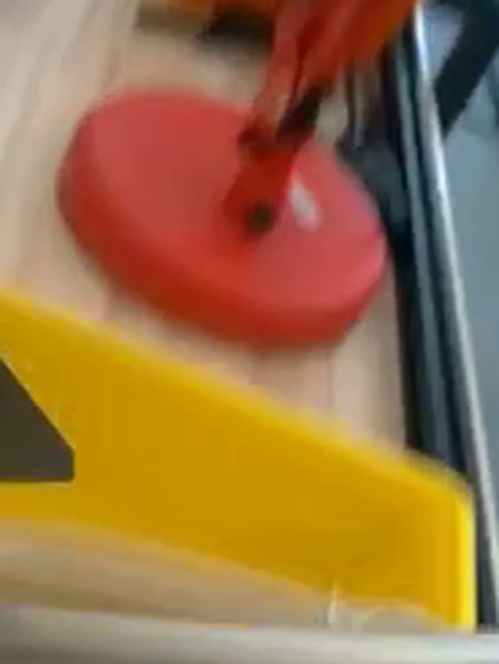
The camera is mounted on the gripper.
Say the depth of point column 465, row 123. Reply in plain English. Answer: In this image, the depth of point column 465, row 123 is roughly 3.063 m.
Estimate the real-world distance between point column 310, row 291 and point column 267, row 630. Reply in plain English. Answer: The estimated distance from point column 267, row 630 to point column 310, row 291 is 0.275 m.
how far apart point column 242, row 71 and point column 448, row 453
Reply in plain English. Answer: Between point column 242, row 71 and point column 448, row 453, the distance is 0.277 m.
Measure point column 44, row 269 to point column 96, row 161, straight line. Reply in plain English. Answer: Taking depth into account, point column 44, row 269 and point column 96, row 161 are 0.052 m apart.
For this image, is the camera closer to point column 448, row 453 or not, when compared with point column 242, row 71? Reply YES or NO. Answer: YES
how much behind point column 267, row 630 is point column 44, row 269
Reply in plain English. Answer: Behind point column 267, row 630, at a greater camera distance, sits point column 44, row 269, by 0.249 m.
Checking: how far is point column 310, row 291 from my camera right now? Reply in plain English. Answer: The range from the camera to point column 310, row 291 is 0.368 m.
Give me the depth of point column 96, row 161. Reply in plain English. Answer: Point column 96, row 161 is at a depth of 0.370 m.
